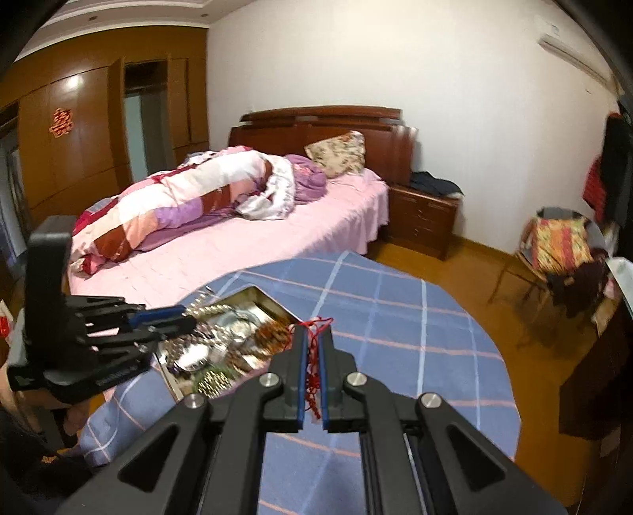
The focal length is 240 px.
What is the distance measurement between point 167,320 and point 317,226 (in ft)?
3.09

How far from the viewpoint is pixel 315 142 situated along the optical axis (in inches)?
75.91

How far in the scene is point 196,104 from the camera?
2.42m

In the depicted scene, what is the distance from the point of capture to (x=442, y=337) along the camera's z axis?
0.34 metres

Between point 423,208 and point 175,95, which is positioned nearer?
point 423,208

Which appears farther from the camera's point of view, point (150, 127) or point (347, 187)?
point (150, 127)

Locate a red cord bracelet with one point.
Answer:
[312, 356]

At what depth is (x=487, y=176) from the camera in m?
1.46

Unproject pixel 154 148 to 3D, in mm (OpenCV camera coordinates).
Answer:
(-2145, -1702, 2552)

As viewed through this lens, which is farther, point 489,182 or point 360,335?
point 489,182

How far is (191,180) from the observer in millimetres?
958

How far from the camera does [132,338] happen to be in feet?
0.45

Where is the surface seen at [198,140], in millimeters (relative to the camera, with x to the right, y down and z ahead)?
(-1492, -1778, 2710)

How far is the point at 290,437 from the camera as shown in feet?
0.76

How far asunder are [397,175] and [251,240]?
4.311 ft

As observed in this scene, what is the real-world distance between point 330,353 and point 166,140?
3.33 metres

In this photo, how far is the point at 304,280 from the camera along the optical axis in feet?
1.54

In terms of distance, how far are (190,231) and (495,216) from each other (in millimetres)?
2218
